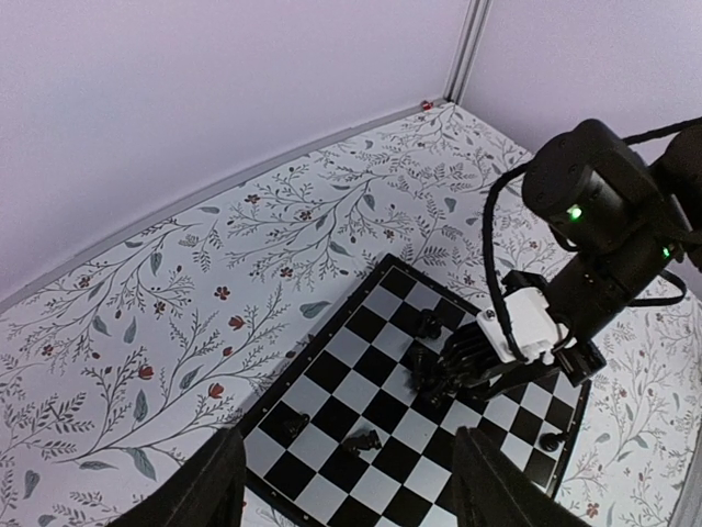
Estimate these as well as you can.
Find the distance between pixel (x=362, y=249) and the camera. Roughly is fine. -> about 44 cm
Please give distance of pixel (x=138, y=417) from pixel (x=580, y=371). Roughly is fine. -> about 37 cm
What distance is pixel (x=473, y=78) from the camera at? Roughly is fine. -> about 72 cm
